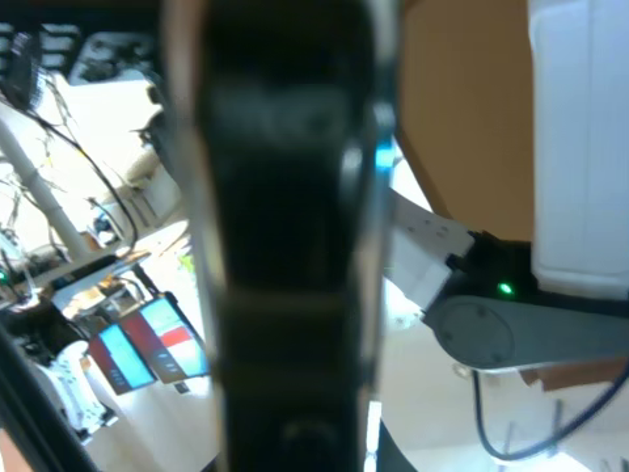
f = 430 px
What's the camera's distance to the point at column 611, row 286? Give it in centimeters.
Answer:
24.5 cm.
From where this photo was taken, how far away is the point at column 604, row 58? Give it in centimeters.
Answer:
21.5 cm.
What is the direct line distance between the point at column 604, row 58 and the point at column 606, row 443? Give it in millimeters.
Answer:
2539 mm.
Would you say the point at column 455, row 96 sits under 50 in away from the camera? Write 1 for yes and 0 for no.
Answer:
1
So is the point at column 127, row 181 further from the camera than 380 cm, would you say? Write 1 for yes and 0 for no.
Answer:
0
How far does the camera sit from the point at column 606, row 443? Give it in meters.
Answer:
2.075 m.
